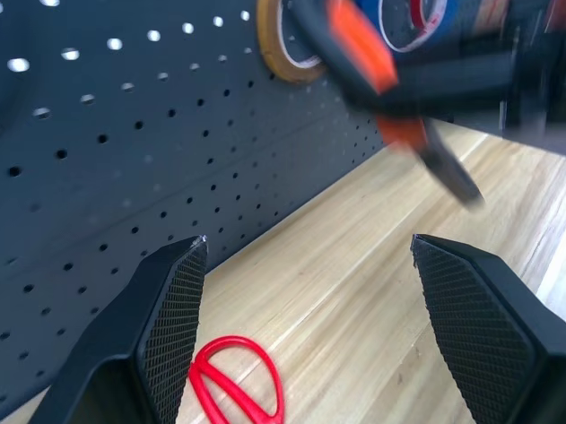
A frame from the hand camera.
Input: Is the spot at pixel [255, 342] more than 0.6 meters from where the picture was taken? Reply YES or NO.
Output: NO
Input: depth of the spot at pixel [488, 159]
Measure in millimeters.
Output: 489 millimeters
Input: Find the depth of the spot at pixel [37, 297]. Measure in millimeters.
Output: 227 millimeters
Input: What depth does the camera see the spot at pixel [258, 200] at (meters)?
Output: 0.353 meters
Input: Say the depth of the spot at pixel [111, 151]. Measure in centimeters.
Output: 21.4 centimeters
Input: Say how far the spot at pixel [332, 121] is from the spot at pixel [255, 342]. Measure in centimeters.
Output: 24.1 centimeters
